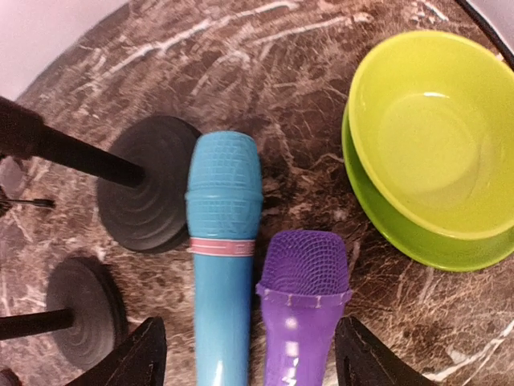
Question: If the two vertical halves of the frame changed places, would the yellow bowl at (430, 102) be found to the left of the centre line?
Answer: yes

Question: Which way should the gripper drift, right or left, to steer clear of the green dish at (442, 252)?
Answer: left

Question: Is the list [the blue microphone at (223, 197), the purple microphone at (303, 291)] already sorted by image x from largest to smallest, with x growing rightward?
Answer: no

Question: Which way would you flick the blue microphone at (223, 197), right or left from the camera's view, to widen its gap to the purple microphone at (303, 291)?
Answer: left

